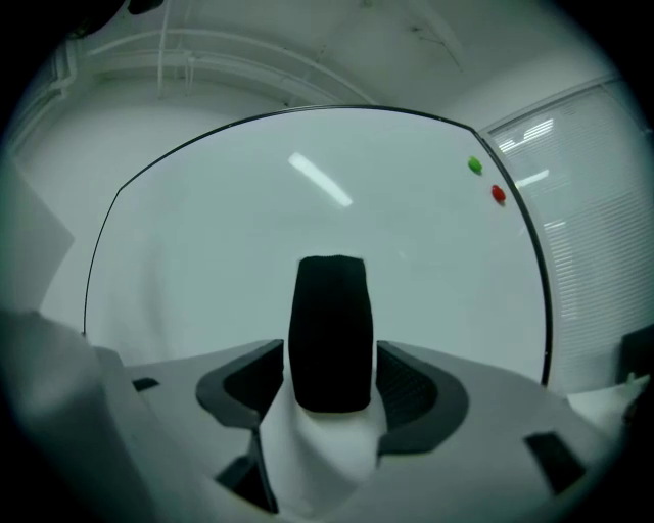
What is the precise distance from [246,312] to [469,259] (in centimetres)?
24.7

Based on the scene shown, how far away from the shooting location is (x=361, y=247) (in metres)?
0.146

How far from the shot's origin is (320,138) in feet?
0.647

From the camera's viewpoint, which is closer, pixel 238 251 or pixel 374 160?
pixel 238 251

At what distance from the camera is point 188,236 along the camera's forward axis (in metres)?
0.163

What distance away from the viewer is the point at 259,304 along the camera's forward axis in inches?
5.38

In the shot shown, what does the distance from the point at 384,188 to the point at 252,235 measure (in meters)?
0.158

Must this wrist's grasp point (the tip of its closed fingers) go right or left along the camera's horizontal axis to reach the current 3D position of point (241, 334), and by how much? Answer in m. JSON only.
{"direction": "left", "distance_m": 0.078}

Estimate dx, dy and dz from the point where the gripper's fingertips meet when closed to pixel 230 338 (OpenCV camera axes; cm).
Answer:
(-9.2, 2.4, 2.5)

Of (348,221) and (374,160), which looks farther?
(374,160)

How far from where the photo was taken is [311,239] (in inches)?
5.90

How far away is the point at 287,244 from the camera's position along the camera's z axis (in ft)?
0.492

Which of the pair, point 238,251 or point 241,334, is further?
point 238,251

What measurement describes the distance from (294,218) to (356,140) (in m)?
0.158

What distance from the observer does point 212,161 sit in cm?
20.3

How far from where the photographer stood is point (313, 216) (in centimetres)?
15.8

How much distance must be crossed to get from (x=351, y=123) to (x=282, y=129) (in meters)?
0.118

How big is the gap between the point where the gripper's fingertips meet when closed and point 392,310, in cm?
6.9

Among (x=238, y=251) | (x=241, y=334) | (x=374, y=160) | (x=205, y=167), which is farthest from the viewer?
(x=205, y=167)

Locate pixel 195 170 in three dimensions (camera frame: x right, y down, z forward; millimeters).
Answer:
(-239, -166, 202)

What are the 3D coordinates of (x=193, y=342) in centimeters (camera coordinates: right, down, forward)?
(-15.2, 9.2, 13.0)

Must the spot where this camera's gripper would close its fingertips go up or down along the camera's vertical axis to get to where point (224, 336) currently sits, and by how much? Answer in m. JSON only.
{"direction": "down", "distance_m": 0.024}

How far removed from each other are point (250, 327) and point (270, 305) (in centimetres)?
3.0

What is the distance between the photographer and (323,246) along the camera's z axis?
147 mm

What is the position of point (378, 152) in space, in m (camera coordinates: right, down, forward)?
(0.070, -0.152, 0.183)

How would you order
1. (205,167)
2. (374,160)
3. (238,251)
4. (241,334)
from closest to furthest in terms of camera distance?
1. (241,334)
2. (238,251)
3. (374,160)
4. (205,167)
